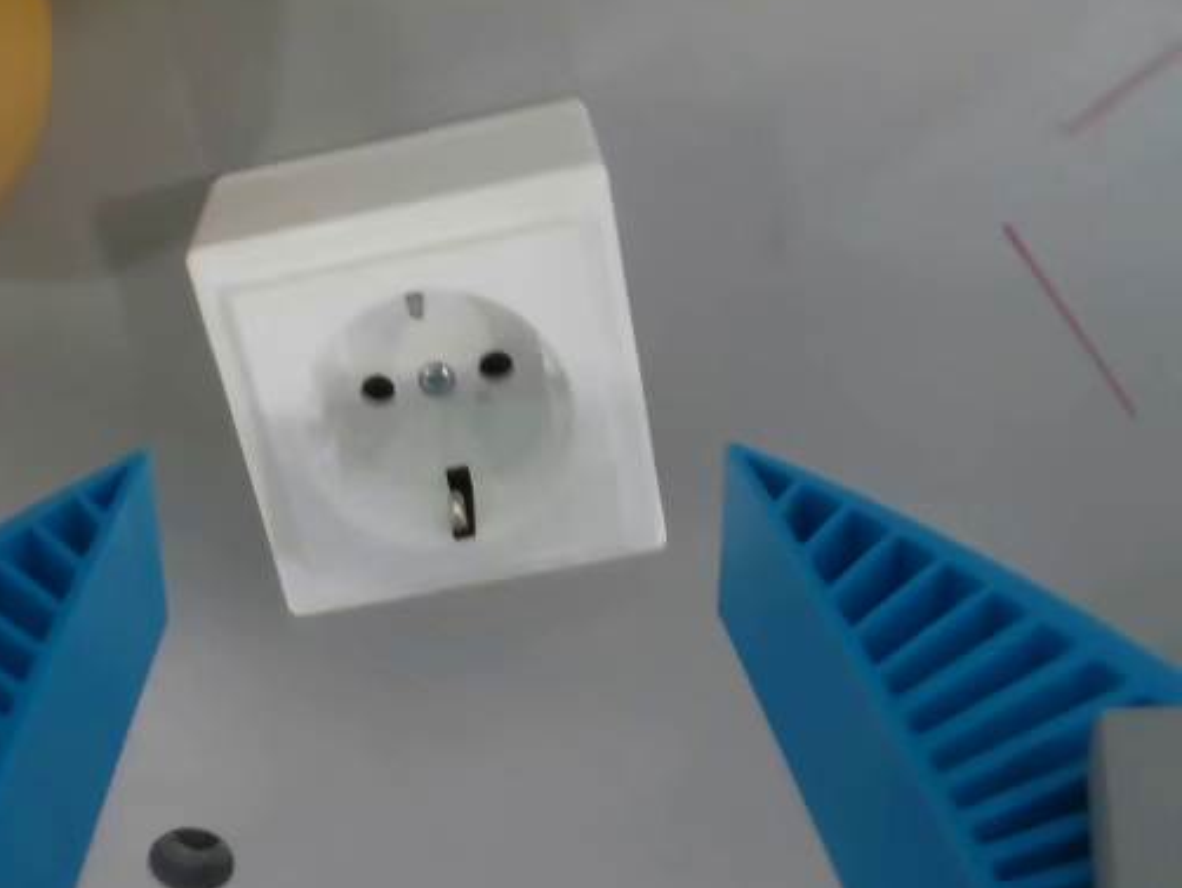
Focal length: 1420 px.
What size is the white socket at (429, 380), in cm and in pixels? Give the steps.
Real span ~ 7.2 cm
Edges: (382, 143), (470, 582)
Span in pixels = sqrt((470 - 382)**2 + (582 - 143)**2) = 448 px
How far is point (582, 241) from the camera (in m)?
0.197
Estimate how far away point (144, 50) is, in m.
0.232
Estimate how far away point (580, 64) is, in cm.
23.3
